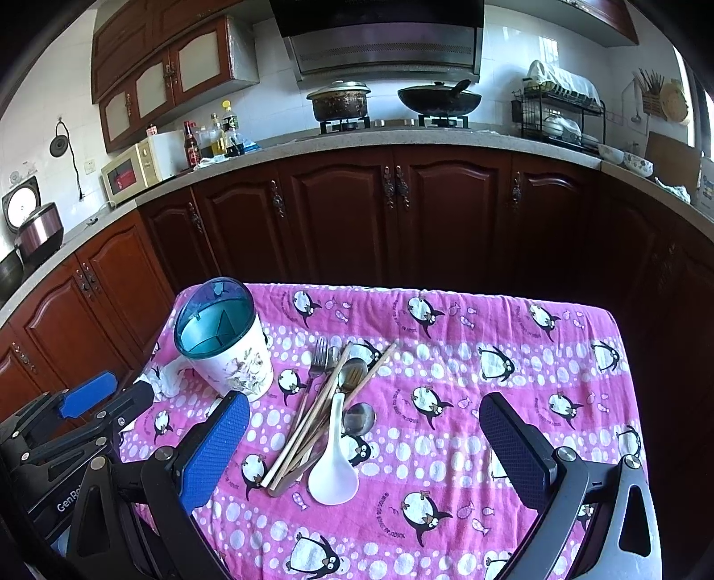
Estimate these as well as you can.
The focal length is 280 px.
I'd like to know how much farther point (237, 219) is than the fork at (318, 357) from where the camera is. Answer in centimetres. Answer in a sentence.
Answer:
Point (237, 219) sits deeper in the scene than the fork at (318, 357), by 55.2 cm.
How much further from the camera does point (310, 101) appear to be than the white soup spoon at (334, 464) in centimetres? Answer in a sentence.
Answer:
Point (310, 101) is farther from the camera than the white soup spoon at (334, 464) by 78.7 cm.
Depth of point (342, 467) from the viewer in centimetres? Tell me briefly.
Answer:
The camera sees point (342, 467) at a depth of 26.8 cm.
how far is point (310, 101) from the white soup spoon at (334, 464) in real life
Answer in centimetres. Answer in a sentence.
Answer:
The distance of the white soup spoon at (334, 464) from point (310, 101) is about 149.0 cm.
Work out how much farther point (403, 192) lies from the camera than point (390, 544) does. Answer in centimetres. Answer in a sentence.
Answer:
Seen from the camera, point (403, 192) lies further off than point (390, 544) by about 63.4 cm.
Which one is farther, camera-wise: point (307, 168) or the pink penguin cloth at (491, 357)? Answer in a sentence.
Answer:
Of point (307, 168) and the pink penguin cloth at (491, 357), the one sitting further away is point (307, 168).
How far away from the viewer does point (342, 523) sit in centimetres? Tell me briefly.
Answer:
From the lens, point (342, 523) is about 21.8 cm away.
